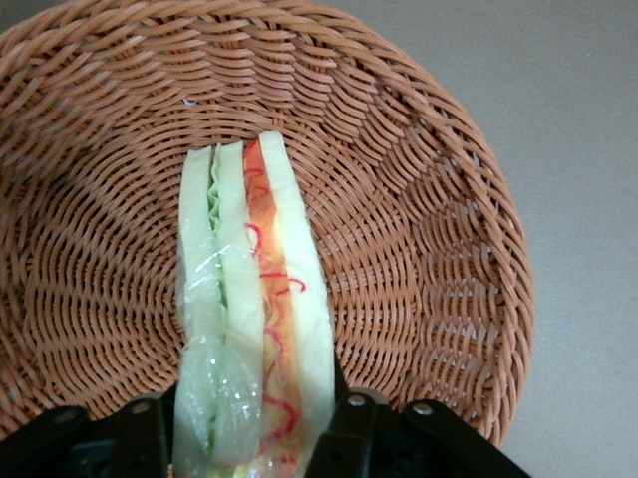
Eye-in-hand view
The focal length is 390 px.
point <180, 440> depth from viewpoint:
11.7 centimetres.
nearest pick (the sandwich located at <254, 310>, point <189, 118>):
The sandwich located at <254, 310>.
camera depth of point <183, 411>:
11.8 centimetres.
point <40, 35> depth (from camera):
15.2 centimetres.
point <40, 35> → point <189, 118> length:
6.7 centimetres.
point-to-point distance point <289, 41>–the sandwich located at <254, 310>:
11.6 centimetres.
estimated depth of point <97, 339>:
21.0 centimetres.
